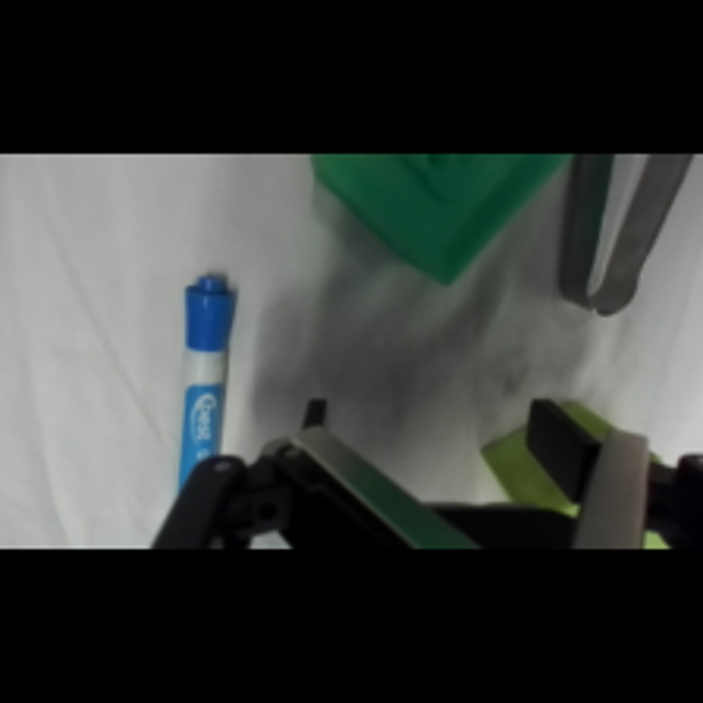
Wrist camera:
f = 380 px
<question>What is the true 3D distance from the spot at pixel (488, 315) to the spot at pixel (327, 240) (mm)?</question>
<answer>My estimate is 81 millimeters.</answer>
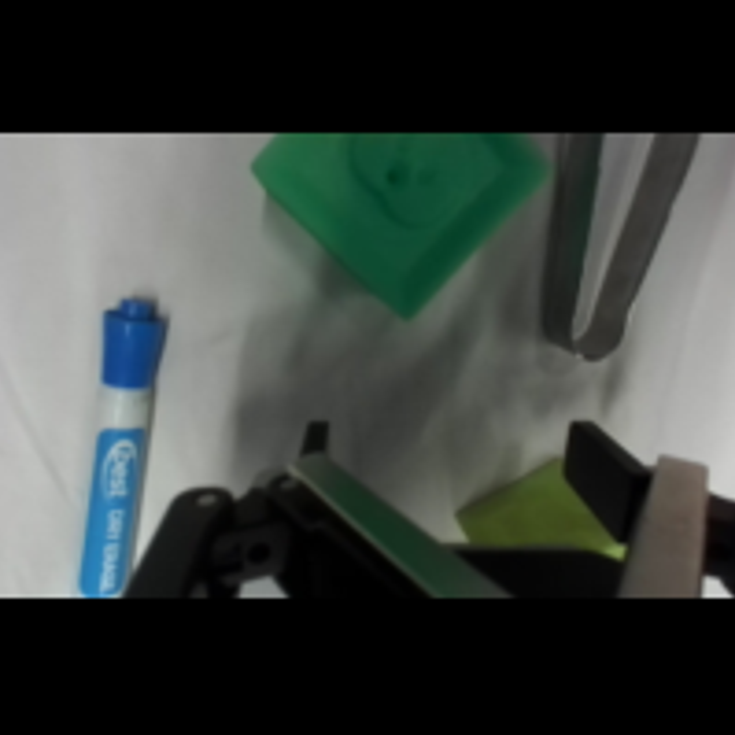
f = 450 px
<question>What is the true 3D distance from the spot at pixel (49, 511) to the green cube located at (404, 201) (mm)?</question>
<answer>My estimate is 176 millimeters.</answer>
